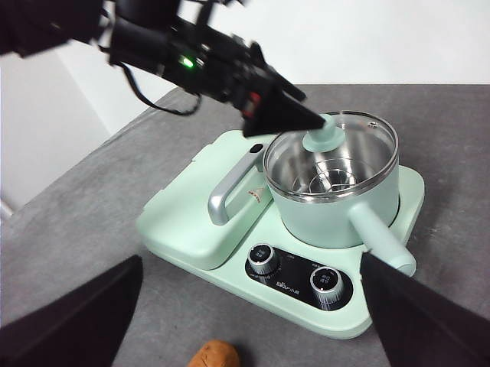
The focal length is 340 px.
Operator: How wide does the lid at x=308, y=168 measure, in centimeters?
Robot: Approx. 8.1 cm.
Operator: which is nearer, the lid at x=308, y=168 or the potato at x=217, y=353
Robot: The potato.
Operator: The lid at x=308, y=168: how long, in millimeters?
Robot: Approx. 153 mm.
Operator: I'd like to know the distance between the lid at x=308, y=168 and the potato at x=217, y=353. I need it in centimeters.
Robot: Approx. 23.9 cm.
